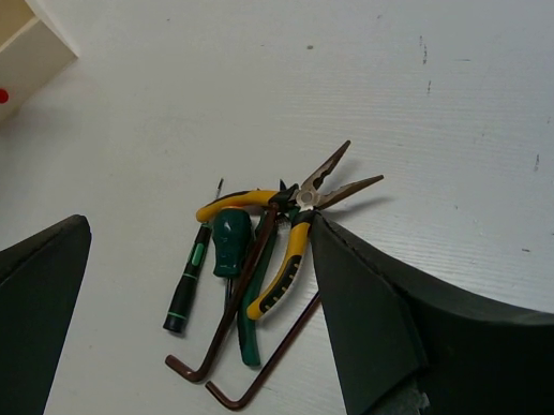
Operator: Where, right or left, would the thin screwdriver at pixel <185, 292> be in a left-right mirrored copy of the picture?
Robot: right
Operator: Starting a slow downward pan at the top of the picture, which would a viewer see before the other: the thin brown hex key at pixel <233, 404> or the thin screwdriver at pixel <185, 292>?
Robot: the thin screwdriver
